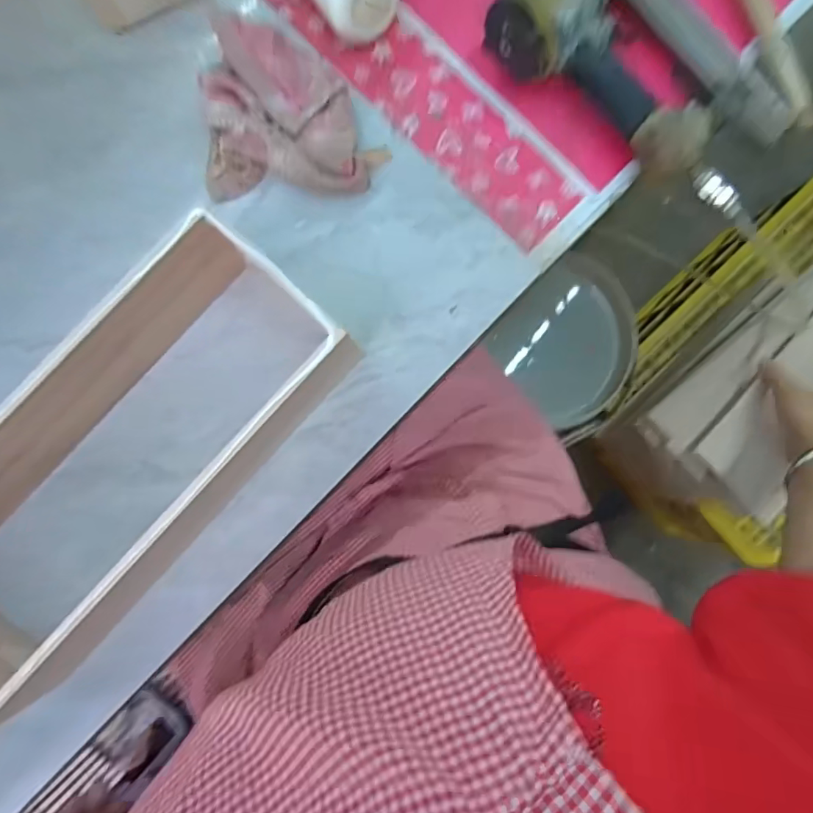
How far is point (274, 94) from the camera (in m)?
0.388
